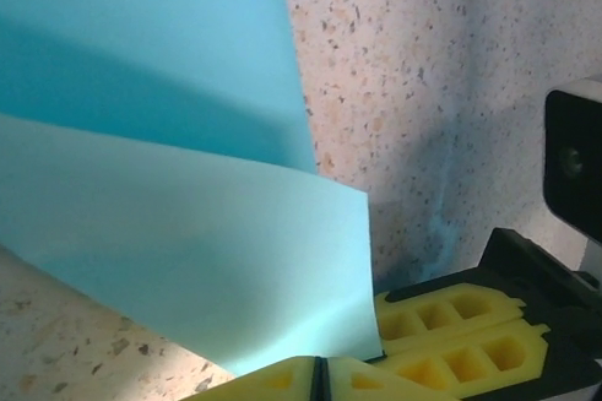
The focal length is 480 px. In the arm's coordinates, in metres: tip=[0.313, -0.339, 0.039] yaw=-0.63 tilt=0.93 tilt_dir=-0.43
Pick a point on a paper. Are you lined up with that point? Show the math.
Paper: pixel (234, 256)
Where the gripper would land if lowered straight down: (255, 345)
Gap right in the image ≈ -0.004 m
Gap up in the image ≈ 0.022 m
Image right, in the arm's axes = (cos(yaw), sin(yaw)) = (cos(-0.63), sin(-0.63)) = (0.808, -0.589)
Image up, in the arm's axes = (-sin(yaw), cos(yaw)) = (0.589, 0.808)
Move = gap right × image right + gap up × image up = -0.004 × (0.808, -0.589) + 0.022 × (0.589, 0.808) = (0.010, 0.020) m
Goal = tip + move = (0.313, -0.339) + (0.010, 0.020) = (0.323, -0.319) m
Distance to move = √(0.010² + 0.020²) = 0.022 m
Lined up (within 0.02 m)? 0.022 ≥ 0.02, so no
